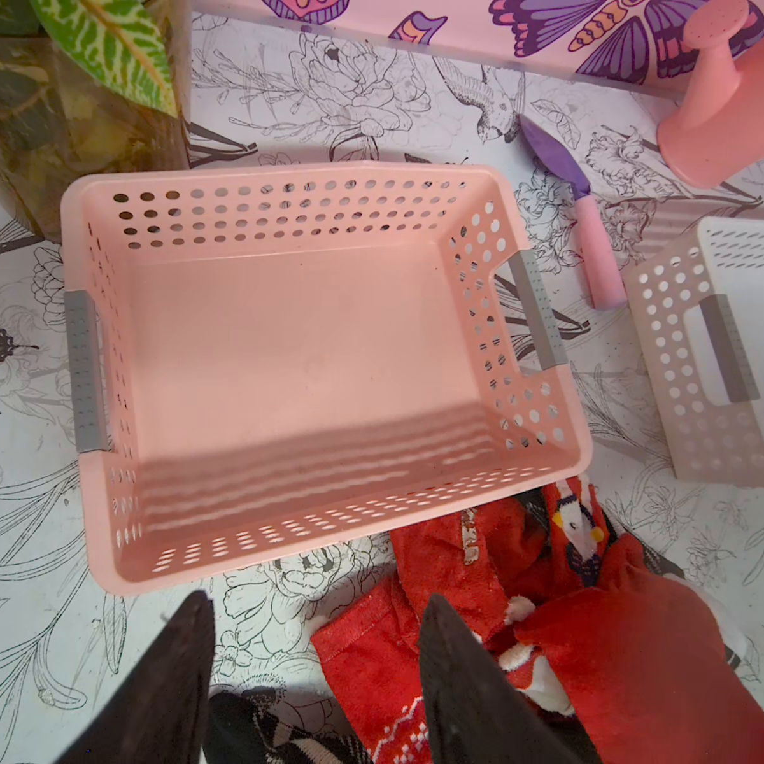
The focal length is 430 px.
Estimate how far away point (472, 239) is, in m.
0.339
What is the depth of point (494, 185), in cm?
31.0
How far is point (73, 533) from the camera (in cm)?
26.9
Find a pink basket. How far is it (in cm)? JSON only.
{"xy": [308, 402], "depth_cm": 31.8}
